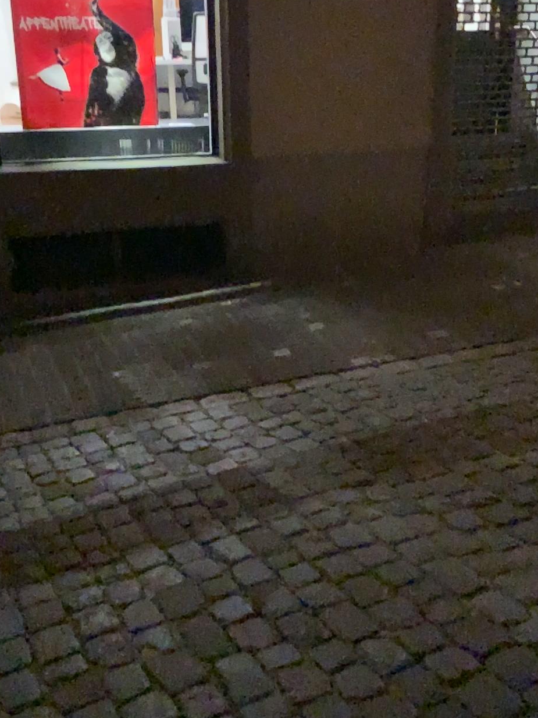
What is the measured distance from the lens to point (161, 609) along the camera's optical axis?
2686 millimetres

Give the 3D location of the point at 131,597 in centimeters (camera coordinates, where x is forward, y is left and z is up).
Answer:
(278, 41, -71)

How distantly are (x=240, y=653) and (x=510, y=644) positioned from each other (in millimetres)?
698

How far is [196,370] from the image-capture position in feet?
16.1

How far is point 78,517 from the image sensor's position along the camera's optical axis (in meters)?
3.36

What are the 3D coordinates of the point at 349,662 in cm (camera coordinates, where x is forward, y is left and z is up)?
(236, -20, -77)

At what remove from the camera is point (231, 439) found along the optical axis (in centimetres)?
397

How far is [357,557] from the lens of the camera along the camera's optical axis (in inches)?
114

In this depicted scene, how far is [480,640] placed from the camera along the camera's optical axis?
94.3 inches

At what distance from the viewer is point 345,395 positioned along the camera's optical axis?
14.4ft

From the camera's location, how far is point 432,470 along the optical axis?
3500mm

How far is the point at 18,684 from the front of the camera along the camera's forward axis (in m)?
2.39

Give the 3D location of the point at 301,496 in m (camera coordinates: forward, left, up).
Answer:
(3.37, -0.12, -0.50)
